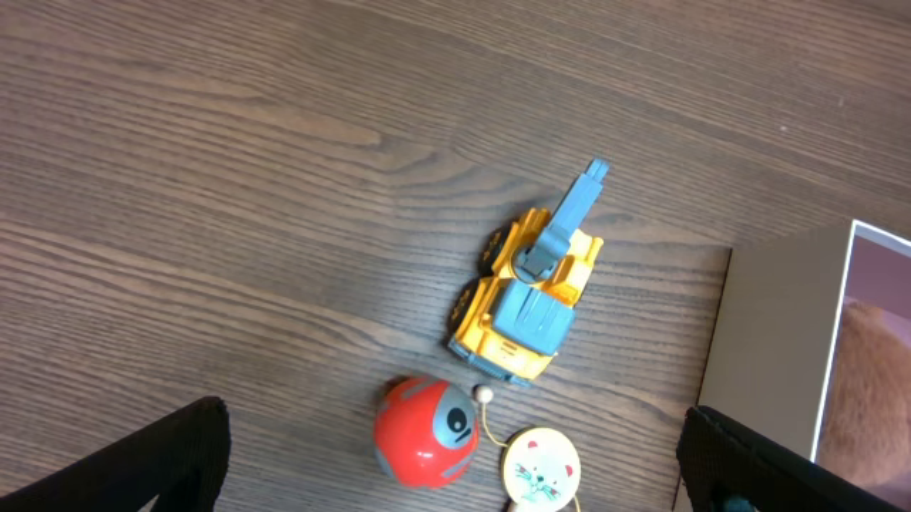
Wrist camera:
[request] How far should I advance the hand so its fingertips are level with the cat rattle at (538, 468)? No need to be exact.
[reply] About 13 cm, forward only.
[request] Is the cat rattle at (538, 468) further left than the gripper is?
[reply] No.
